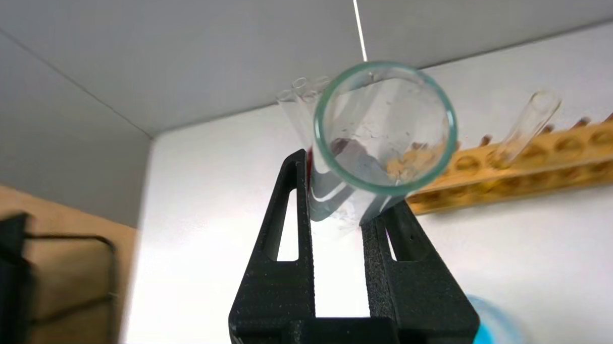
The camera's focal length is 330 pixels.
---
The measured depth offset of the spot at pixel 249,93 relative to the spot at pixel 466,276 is 15.8 cm.
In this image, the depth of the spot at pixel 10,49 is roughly 40.2 cm.
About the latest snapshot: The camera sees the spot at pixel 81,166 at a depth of 67.2 cm.
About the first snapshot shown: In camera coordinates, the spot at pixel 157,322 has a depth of 44.4 cm.
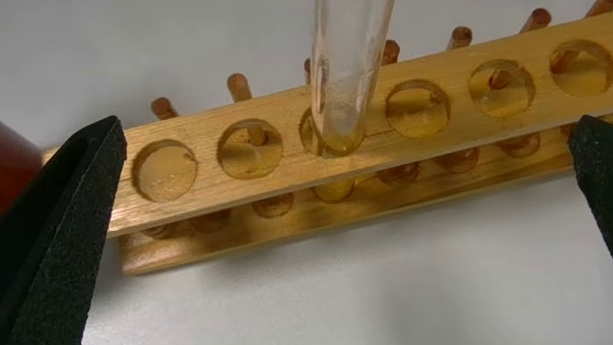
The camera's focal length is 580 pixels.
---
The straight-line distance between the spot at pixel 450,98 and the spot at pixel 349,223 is 9.1 cm.
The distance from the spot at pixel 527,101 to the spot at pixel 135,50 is 21.3 cm.
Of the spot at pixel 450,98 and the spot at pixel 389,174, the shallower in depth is the spot at pixel 450,98.
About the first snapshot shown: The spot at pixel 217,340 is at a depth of 41.0 cm.
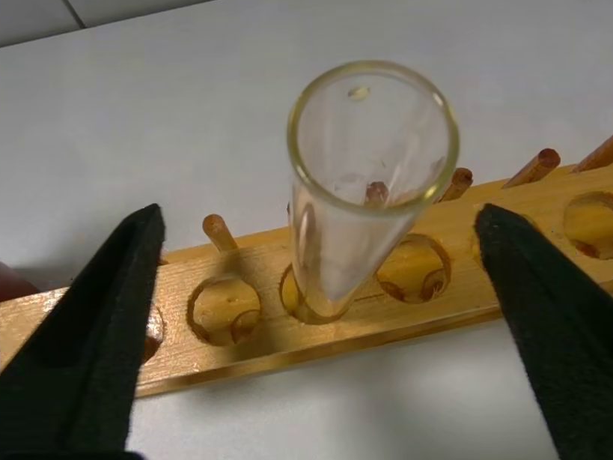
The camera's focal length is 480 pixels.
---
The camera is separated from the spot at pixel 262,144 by 26.5 cm.
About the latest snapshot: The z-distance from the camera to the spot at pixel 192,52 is 28.6 cm.
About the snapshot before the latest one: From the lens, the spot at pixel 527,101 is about 20.1 cm away.
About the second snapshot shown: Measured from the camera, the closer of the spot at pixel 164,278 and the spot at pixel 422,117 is the spot at pixel 422,117.
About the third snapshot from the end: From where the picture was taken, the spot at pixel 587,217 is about 35.3 cm away.
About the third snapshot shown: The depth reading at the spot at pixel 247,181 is 25.8 cm.
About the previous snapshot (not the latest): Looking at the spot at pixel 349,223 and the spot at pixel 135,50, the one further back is the spot at pixel 135,50.
